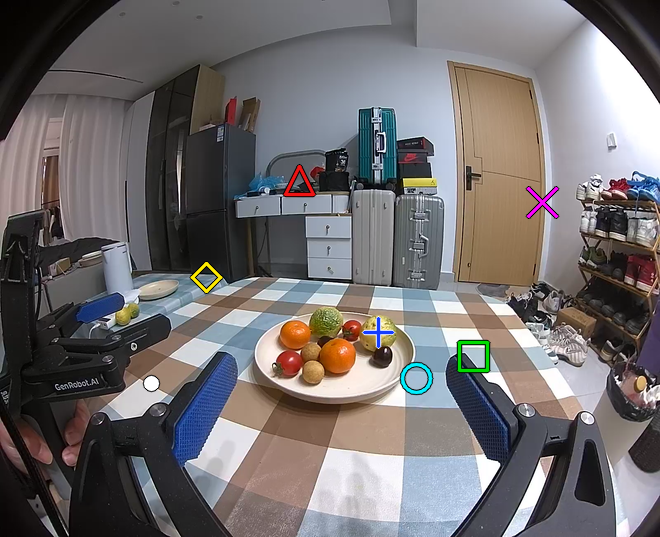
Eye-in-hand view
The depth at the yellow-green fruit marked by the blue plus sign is 0.315m.
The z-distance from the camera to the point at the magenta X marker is 1.791m.
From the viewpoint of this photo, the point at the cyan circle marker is 0.283m away.
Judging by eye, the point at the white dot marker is 0.239m from the camera.
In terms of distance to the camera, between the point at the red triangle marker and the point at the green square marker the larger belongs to the point at the red triangle marker.
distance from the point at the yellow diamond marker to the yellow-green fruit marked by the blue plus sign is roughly 0.986m
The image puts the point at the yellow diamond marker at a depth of 1.040m.
